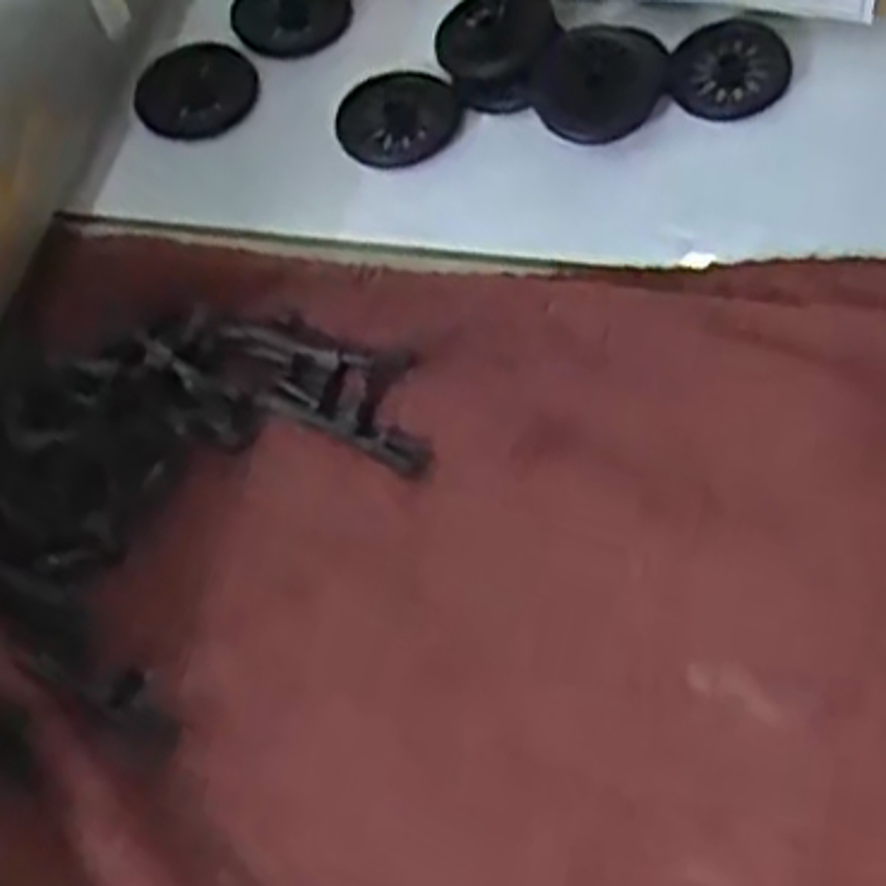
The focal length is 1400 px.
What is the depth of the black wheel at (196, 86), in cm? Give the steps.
Endpoints: (134, 93), (259, 93)
Real size ≈ 4.0 cm
Apparent size = 259 − 134 = 125 px
Depth = focal length × real size / apparent size = 1400 × 4.0 / 125 = 44.8 cm
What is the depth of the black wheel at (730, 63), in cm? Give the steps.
Endpoints: (667, 69), (793, 69)
Real size ≈ 4.0 cm
Apparent size = 793 − 667 = 126 px
Depth = focal length × real size / apparent size = 1400 × 4.0 / 126 = 44.4 cm
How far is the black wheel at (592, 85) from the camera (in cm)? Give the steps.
Endpoints: (533, 86), (667, 86)
Real size ≈ 4.2 cm
Apparent size = 667 − 533 = 134 px
Depth = focal length × real size / apparent size = 1400 × 4.2 / 134 = 43.9 cm
